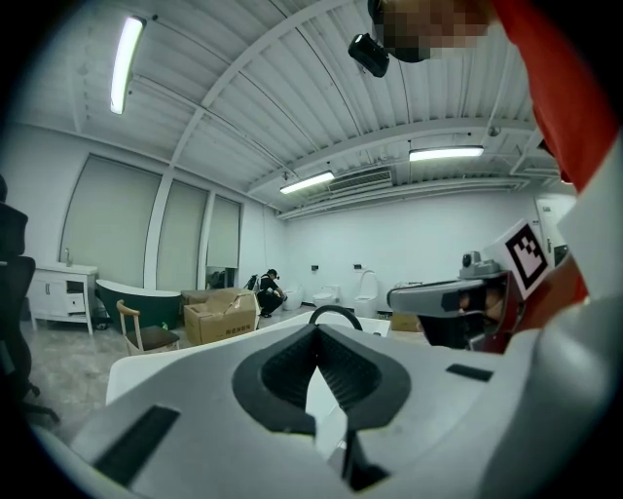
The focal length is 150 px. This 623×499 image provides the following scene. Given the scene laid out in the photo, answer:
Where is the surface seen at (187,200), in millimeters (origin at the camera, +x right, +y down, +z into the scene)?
(-2488, -960, 2306)

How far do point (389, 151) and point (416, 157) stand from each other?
523mm

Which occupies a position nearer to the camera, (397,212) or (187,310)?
(187,310)

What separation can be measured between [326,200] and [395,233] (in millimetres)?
1779

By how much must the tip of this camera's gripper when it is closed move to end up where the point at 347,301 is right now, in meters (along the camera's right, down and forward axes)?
(0.804, 1.221, 3.266)

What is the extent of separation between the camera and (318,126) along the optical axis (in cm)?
170.3

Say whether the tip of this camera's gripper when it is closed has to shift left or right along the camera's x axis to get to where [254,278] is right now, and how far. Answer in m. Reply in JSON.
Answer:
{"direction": "left", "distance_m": 1.136}

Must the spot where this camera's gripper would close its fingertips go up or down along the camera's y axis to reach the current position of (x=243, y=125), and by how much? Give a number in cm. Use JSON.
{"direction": "up", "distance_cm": 180.6}

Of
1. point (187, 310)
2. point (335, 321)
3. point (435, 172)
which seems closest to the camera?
point (335, 321)

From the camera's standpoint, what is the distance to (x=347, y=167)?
2.575m

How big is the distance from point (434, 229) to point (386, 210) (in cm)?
112.9

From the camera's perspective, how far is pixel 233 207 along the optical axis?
3.208 meters

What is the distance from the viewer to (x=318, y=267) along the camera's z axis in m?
3.848

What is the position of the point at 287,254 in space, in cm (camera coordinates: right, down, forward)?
(-77.9, 18.5, 441.2)

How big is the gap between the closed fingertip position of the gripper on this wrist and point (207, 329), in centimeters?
179.6

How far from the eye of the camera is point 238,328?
159.0 cm

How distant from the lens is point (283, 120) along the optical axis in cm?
158.8

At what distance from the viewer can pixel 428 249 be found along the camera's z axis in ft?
8.562

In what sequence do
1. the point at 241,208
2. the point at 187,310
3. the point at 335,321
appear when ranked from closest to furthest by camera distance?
the point at 335,321, the point at 187,310, the point at 241,208

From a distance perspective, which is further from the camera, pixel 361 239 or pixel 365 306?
pixel 361 239

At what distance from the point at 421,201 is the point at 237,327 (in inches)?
160.49

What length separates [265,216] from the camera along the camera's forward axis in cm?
391.4

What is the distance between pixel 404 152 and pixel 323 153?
4.552ft

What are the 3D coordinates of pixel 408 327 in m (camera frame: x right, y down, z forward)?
(1.481, 1.236, 1.896)

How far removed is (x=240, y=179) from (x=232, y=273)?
2201mm

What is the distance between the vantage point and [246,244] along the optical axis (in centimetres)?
335.8

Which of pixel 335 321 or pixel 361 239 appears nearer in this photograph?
pixel 335 321
